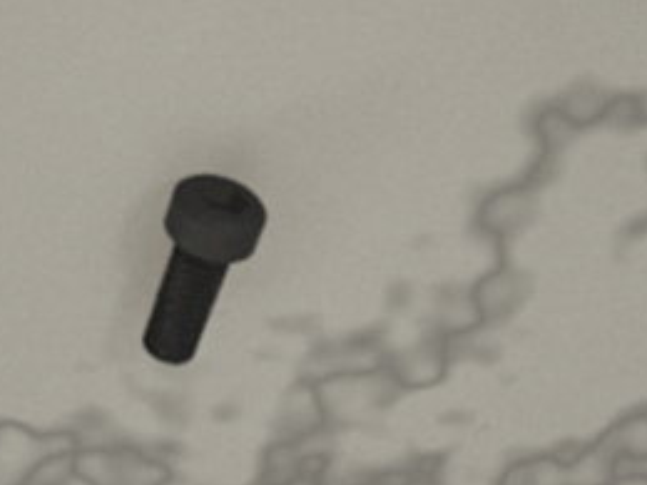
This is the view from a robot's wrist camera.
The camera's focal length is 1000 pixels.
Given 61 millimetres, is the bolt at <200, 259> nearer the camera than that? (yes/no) no
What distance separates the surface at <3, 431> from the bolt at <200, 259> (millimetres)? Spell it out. fifty millimetres
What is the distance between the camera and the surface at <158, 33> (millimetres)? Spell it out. one hundred seventeen millimetres
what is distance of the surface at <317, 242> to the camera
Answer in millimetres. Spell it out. one hundred thirty-eight millimetres
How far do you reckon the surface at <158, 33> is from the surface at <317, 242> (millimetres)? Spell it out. thirty-eight millimetres
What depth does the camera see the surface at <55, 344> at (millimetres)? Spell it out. one hundred forty-two millimetres
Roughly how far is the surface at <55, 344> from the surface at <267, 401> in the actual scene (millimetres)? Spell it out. thirty-four millimetres
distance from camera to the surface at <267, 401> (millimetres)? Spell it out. one hundred fifty-five millimetres
